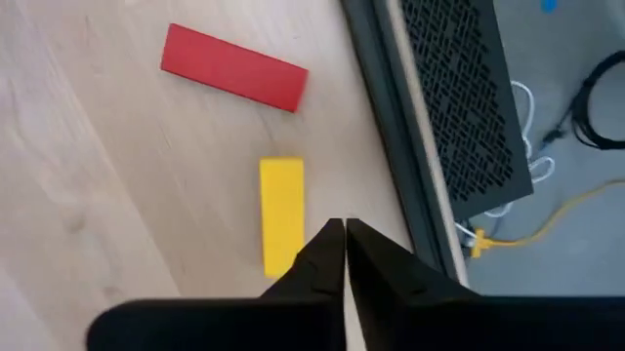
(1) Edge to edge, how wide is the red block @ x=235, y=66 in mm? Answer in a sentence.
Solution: Width-wise, the red block @ x=235, y=66 comes in at 25 mm.
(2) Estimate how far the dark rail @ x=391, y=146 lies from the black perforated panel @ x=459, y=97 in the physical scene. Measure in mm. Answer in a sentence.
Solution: In the real scene, the black perforated panel @ x=459, y=97 and the dark rail @ x=391, y=146 are separated by 350 mm, point to point.
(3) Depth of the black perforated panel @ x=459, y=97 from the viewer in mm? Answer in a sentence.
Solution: In this image, the depth of the black perforated panel @ x=459, y=97 is roughly 474 mm.
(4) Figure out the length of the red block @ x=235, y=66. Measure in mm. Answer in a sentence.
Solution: The estimate for the length of the red block @ x=235, y=66 is 77 mm.
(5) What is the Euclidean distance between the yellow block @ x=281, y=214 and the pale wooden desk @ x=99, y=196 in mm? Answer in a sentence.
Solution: The vector from the yellow block @ x=281, y=214 to the pale wooden desk @ x=99, y=196 has a length of 116 mm.
